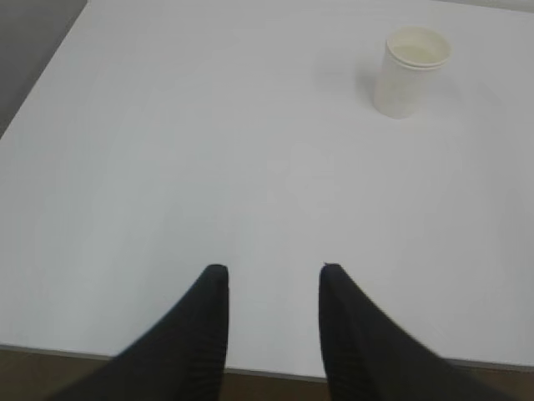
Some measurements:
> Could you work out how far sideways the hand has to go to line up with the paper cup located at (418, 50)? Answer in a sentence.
The left/right gap between the gripper fingers and the paper cup located at (418, 50) measures 168 millimetres right.
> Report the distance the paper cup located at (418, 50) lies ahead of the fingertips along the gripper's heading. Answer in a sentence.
Only counting the approach direction, the paper cup located at (418, 50) is forward of the fingertip plane by 396 millimetres.
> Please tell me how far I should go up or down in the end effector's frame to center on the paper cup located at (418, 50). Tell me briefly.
Shift 49 millimetres up.
